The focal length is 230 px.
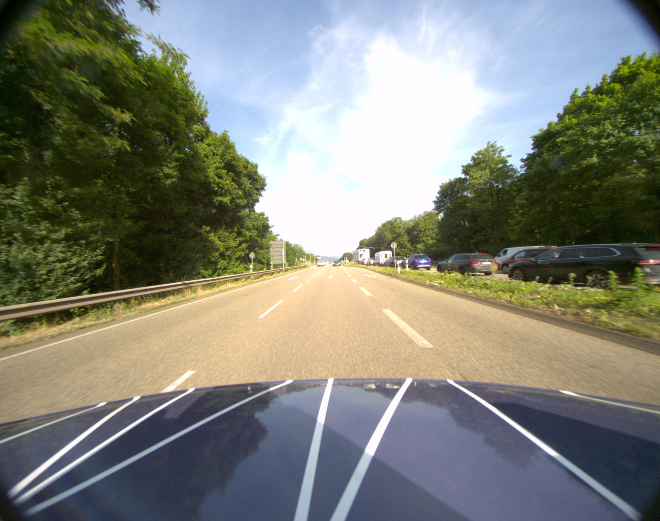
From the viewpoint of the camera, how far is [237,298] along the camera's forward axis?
11.0m

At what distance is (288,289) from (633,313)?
12.6 metres

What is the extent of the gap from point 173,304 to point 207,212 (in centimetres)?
950

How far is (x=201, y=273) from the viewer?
52.6ft

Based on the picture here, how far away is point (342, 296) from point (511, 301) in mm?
6157

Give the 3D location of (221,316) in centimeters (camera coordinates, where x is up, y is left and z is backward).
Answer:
(-169, 351, -741)

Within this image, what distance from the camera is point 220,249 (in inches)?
742

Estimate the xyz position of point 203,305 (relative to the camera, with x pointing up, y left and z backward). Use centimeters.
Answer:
(-171, 520, -938)

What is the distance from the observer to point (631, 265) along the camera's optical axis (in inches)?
249

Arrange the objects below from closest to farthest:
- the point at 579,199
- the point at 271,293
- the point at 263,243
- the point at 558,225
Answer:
the point at 271,293 → the point at 579,199 → the point at 558,225 → the point at 263,243

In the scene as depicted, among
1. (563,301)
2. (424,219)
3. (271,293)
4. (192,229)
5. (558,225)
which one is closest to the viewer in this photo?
(563,301)

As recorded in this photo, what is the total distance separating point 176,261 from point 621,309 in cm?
1899

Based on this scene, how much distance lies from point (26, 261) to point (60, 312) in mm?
2238

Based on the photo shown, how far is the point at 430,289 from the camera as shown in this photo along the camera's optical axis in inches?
451

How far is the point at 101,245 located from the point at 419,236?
68.6 m

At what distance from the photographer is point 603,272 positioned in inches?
269

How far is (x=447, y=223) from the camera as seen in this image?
128ft

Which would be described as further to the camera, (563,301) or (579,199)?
(579,199)

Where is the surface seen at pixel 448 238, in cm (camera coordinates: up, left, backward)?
(409, -1975, -3917)

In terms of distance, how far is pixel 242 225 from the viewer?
23.0 metres

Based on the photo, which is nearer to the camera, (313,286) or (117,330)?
(117,330)

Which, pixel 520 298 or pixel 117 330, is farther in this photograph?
pixel 520 298

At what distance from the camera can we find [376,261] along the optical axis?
3785 centimetres
